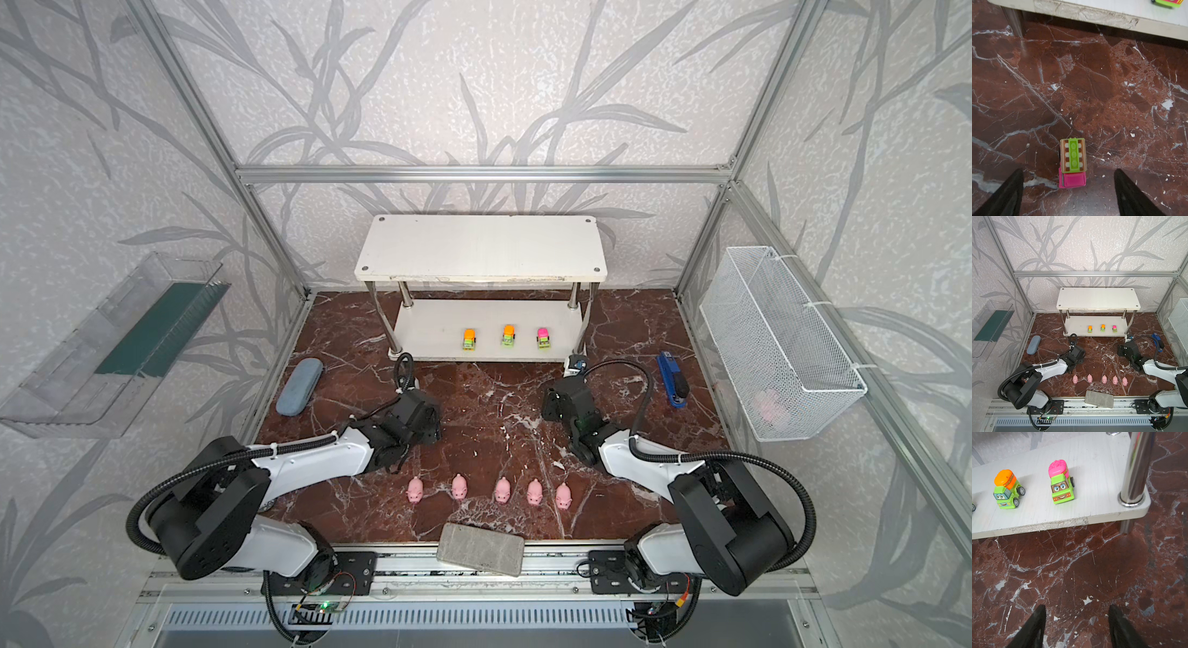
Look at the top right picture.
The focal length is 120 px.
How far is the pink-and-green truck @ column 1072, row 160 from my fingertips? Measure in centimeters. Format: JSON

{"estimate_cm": 2.5}

